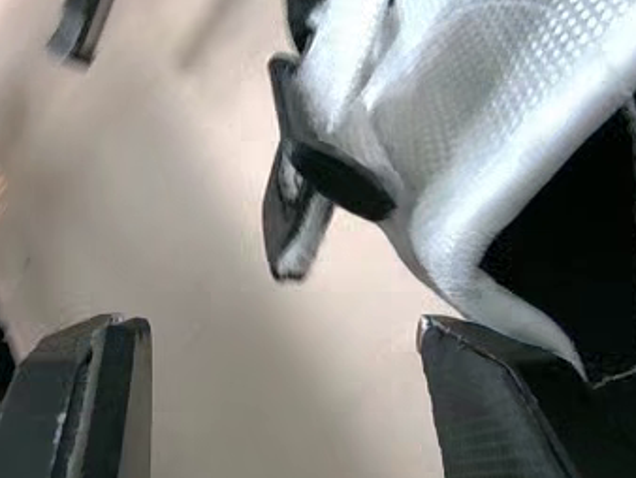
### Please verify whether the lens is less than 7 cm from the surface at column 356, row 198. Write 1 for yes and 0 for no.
0

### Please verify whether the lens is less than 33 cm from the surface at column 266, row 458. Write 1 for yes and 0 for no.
1

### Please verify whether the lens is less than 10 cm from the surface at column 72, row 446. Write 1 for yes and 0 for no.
1

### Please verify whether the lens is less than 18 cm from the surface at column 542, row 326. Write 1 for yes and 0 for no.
1

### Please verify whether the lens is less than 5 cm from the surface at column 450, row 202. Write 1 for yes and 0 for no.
0

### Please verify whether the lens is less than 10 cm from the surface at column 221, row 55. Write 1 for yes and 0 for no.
0

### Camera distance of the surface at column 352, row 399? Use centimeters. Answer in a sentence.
It's 16.1 cm away.

